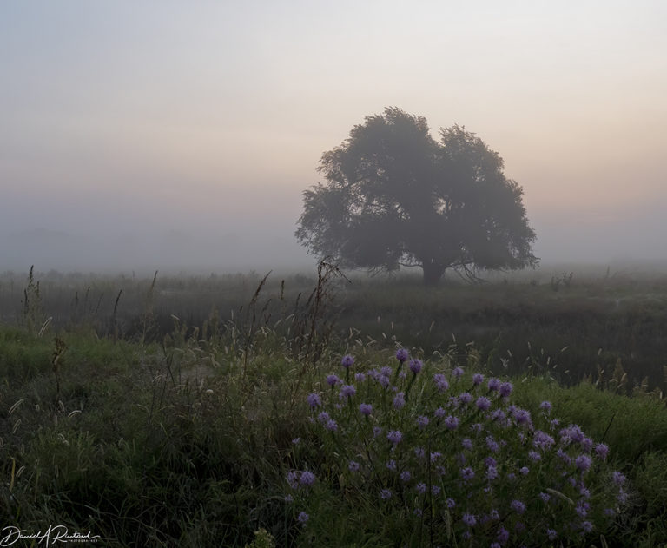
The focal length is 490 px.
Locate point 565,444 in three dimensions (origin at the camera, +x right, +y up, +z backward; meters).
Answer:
(1.27, -0.93, -2.67)

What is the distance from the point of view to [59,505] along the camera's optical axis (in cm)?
281

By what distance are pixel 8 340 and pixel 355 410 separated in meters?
5.87

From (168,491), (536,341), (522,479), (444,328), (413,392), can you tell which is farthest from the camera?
(444,328)

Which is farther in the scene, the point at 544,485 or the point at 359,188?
the point at 359,188

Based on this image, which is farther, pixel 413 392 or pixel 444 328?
pixel 444 328

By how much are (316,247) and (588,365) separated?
56.3ft

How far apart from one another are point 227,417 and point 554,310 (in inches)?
539

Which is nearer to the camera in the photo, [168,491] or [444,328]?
[168,491]

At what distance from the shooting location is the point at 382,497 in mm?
2332

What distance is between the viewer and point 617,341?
11.5 metres

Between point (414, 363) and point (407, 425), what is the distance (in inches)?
14.0

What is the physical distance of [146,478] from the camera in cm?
301

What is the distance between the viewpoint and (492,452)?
2588 millimetres

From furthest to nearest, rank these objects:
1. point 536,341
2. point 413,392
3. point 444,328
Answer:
point 444,328 → point 536,341 → point 413,392

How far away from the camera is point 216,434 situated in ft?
11.0

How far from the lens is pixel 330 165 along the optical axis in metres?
25.1

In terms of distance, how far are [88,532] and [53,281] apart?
28.3 metres

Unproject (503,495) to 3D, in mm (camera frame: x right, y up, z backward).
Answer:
(826, -1078, -2377)

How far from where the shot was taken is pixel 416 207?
24.0m

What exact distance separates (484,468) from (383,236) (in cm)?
2112

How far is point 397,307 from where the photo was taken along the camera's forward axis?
53.3 feet

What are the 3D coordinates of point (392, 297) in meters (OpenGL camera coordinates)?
(2.12, -0.84, -17.44)
